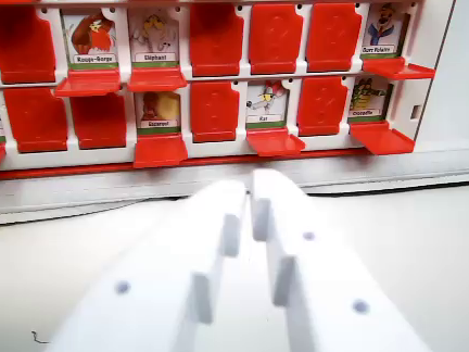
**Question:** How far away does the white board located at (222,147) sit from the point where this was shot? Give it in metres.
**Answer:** 0.22 m from the camera.

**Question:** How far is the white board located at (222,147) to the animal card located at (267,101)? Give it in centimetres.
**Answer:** Estimated: 4 cm.

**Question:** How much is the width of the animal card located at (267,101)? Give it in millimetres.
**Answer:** 24 mm, roughly.

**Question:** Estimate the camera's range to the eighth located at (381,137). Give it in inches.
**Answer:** That's 9 in.

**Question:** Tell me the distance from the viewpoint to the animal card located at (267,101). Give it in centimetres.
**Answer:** It's roughly 22 cm from the lens.

